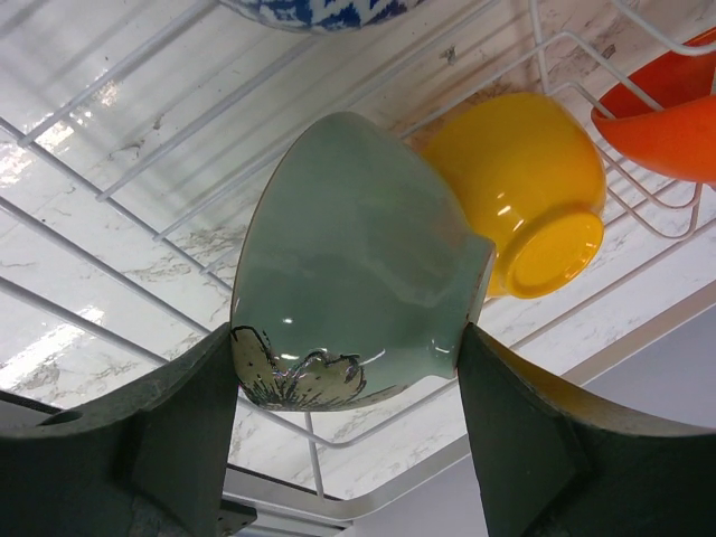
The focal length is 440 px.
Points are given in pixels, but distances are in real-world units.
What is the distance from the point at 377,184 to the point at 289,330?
1.99 inches

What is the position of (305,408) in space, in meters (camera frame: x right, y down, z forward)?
(-0.016, 0.045, 0.142)

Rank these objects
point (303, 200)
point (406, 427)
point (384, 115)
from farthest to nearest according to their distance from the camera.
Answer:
point (406, 427), point (384, 115), point (303, 200)

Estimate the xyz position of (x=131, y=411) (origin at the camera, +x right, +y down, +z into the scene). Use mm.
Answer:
(-39, 25, 76)

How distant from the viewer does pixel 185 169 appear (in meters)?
0.198

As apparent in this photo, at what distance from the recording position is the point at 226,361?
0.123m

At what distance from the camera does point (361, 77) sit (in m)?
0.199

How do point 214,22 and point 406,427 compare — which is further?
point 406,427

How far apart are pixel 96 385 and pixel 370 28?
0.255m

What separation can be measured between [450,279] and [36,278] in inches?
7.69

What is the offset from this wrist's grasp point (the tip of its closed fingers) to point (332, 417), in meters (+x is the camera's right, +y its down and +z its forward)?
(-0.019, 0.115, 0.250)

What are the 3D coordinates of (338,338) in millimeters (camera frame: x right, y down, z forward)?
(-5, 20, 128)

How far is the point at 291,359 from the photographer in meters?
0.128

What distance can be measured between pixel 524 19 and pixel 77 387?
12.60 inches

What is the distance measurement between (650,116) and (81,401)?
334 mm

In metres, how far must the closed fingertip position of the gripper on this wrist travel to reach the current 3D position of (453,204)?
0.056

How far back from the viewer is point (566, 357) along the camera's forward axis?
50.4 centimetres

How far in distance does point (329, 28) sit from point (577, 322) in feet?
1.389

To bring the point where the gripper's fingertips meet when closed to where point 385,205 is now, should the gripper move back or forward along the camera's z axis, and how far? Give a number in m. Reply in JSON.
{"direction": "back", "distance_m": 0.019}

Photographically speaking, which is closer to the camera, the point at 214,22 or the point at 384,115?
the point at 214,22

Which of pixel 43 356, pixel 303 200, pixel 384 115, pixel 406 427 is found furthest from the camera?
pixel 406 427

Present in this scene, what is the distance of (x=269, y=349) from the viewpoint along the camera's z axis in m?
0.127

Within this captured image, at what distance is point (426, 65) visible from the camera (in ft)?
0.678

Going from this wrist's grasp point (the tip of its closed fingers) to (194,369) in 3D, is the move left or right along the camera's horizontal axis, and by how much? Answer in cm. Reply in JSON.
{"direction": "left", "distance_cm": 3.5}

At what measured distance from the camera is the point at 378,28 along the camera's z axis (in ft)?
0.616

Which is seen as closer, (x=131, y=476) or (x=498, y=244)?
(x=131, y=476)

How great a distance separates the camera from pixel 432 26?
0.641ft
